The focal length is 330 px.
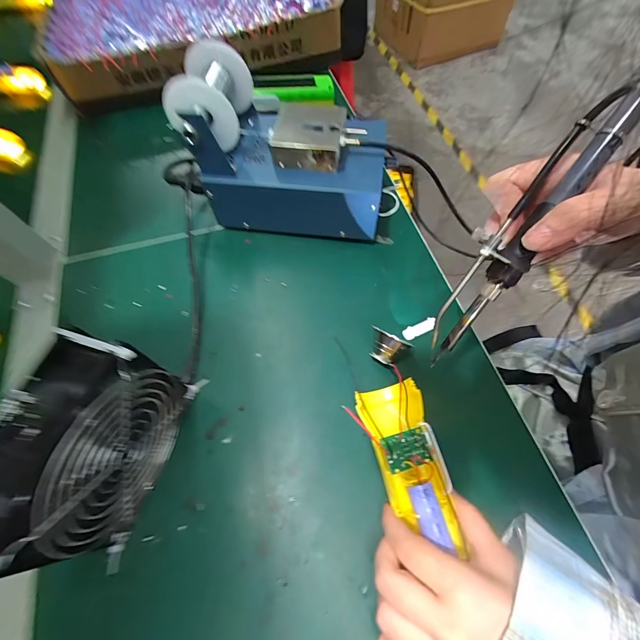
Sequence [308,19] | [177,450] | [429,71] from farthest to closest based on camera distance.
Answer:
[429,71] > [308,19] > [177,450]

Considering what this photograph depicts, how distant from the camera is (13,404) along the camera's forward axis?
0.568 feet

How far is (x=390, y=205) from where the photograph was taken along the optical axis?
0.40 meters

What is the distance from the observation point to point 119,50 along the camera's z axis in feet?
1.42

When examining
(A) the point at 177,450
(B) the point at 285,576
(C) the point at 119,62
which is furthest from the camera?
(C) the point at 119,62

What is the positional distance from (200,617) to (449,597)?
0.17 metres

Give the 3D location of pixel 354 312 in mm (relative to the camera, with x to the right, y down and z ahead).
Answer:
(35, -7, 333)

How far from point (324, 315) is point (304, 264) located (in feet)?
0.22

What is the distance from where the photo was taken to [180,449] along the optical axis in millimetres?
277

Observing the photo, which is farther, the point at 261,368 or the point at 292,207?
the point at 292,207

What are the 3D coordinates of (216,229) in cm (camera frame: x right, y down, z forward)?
(-12.1, -10.5, 38.5)

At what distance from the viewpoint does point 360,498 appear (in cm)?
26.1

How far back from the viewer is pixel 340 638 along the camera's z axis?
8.68 inches

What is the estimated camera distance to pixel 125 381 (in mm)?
198

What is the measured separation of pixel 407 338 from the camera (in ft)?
1.04

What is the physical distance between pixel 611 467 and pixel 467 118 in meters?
1.90

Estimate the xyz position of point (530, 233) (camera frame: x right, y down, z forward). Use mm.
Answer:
(124, -51, 194)

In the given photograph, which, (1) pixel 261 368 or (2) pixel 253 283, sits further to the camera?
(2) pixel 253 283

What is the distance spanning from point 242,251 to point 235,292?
53 mm

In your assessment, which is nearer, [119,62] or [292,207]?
[292,207]

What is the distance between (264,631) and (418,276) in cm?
32.1

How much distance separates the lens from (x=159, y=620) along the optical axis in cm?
22.7

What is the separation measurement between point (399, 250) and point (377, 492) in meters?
0.24
